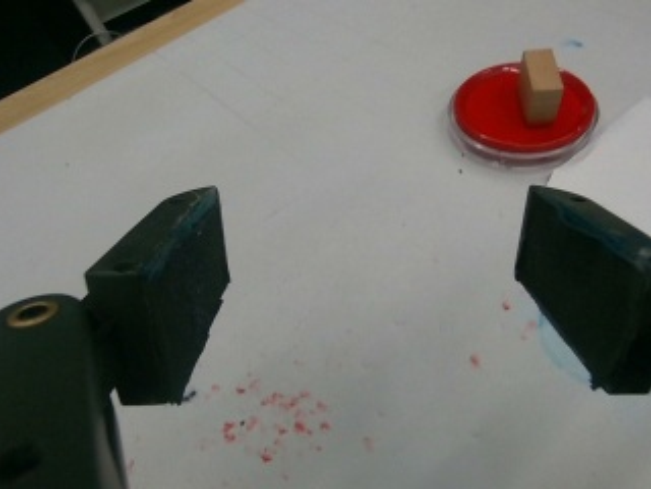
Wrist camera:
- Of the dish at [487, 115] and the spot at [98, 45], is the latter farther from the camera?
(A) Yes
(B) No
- A
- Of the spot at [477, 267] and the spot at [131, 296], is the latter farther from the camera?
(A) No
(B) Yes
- A
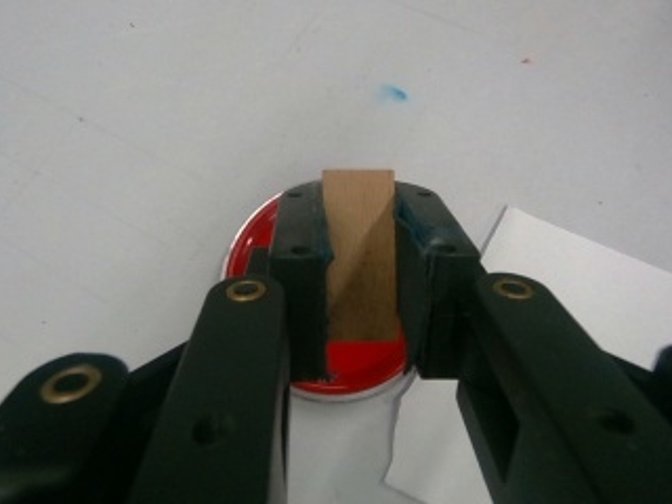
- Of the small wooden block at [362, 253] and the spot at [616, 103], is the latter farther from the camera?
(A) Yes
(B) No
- A
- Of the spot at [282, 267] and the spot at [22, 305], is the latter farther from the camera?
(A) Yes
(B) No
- A
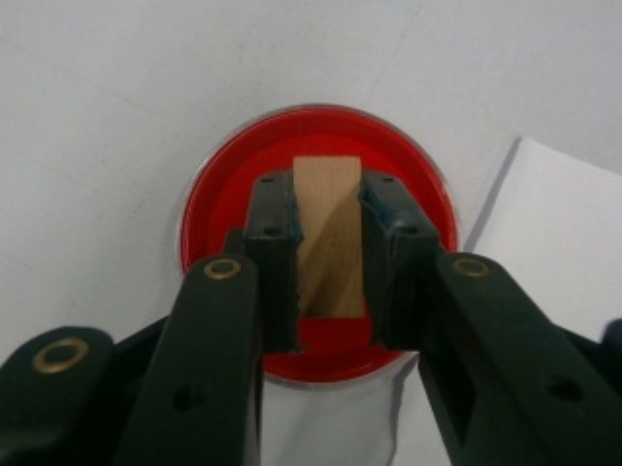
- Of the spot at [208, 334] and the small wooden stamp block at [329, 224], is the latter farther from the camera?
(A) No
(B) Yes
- B
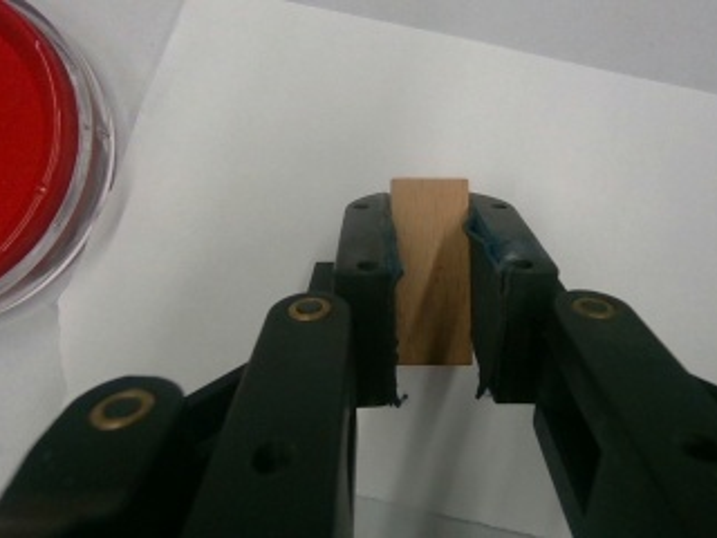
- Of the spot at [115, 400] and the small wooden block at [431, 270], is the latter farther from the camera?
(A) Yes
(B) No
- A
